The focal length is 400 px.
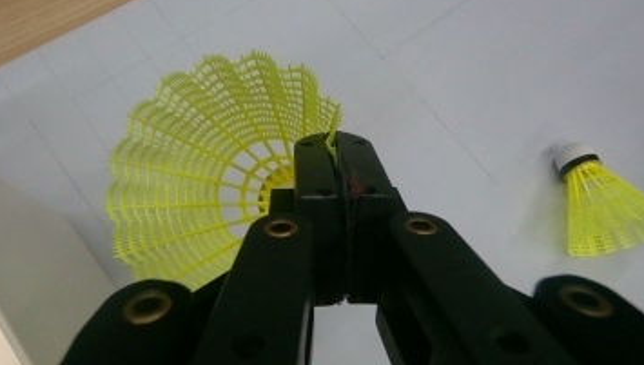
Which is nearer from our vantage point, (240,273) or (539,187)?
(240,273)

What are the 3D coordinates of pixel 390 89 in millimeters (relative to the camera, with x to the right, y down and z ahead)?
(54, -73, 315)

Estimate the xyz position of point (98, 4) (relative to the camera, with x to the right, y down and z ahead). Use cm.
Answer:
(-17.8, -14.2, 30.9)

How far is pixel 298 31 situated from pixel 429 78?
0.11 metres

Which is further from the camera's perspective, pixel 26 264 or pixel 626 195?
pixel 626 195

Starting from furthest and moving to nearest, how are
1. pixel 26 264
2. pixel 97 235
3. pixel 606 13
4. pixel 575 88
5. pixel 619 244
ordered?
1. pixel 606 13
2. pixel 575 88
3. pixel 619 244
4. pixel 97 235
5. pixel 26 264

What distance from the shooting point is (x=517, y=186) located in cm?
30.5

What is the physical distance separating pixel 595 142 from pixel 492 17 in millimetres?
137

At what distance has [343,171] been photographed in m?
0.10

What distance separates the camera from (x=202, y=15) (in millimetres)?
309

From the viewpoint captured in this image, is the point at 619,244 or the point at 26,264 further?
the point at 619,244

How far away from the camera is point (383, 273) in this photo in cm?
8.6

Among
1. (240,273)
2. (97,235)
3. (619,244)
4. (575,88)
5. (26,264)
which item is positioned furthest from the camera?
(575,88)

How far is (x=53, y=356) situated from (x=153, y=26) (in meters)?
0.26

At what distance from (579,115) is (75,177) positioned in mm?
390

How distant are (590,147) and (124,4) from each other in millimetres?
372

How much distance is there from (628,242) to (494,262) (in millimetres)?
99

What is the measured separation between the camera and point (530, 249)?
29.1 cm

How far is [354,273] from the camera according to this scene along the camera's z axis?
90 millimetres

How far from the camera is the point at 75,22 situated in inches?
11.95

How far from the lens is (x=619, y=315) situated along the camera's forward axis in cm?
6.0

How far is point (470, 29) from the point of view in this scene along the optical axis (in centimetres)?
34.5

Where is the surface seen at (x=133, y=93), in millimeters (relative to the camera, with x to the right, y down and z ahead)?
(-137, -64, 281)
